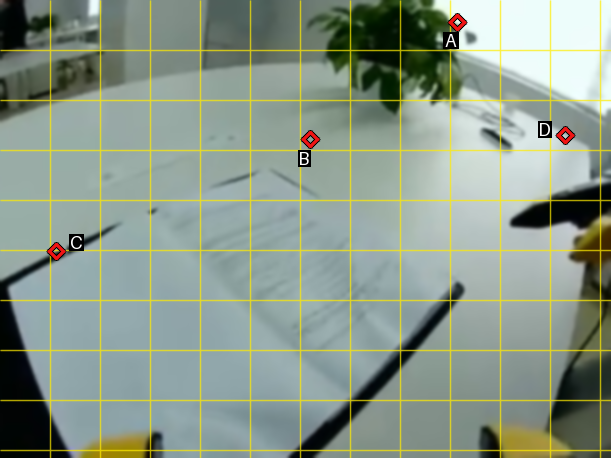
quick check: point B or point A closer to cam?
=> point B
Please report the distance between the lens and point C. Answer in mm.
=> 335
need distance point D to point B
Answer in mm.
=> 1511
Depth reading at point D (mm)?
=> 1431
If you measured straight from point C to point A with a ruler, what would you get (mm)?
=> 2578
